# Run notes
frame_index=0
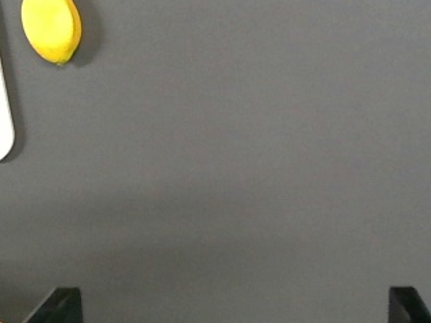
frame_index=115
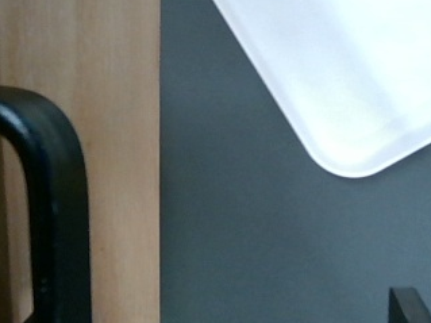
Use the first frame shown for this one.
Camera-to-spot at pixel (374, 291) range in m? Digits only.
0.642
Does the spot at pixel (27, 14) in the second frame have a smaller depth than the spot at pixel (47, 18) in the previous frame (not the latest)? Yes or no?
Yes
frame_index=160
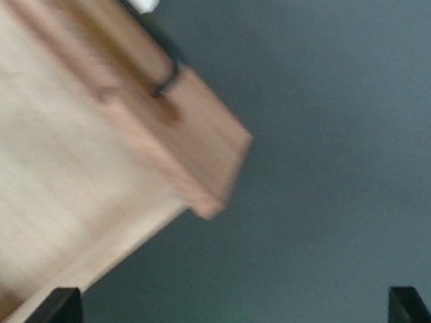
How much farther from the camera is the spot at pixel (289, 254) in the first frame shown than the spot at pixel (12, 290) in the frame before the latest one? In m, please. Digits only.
0.480
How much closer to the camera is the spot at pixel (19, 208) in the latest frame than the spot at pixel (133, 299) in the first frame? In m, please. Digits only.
0.233
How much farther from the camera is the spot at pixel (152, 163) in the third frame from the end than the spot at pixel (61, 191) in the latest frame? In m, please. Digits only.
0.202
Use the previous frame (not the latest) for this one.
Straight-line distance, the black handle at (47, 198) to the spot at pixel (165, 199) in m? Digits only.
0.313
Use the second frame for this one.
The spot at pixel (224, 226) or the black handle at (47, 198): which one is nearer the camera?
black handle at (47, 198)
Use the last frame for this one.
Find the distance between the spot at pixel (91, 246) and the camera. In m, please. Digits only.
0.430
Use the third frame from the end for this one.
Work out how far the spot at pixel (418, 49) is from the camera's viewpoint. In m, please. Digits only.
0.567
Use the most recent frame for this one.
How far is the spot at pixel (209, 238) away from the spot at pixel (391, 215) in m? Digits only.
0.232
